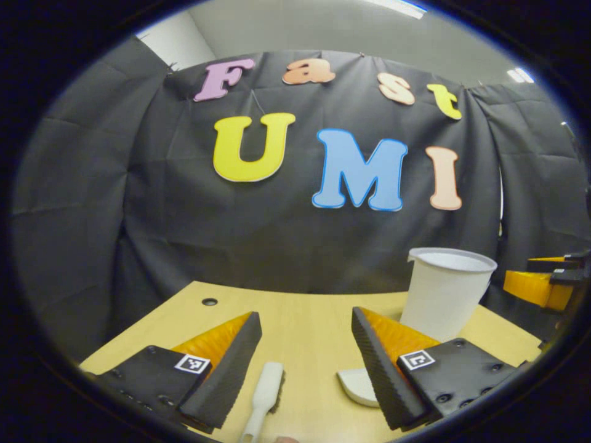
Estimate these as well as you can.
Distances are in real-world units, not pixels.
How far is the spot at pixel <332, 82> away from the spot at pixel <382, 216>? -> 591 mm
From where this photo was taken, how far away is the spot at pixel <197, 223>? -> 603 mm
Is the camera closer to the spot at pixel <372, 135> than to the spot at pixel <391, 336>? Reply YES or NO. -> NO
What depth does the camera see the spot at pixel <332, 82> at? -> 548 mm
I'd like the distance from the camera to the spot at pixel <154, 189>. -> 603 mm
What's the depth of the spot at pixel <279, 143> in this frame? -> 571 mm
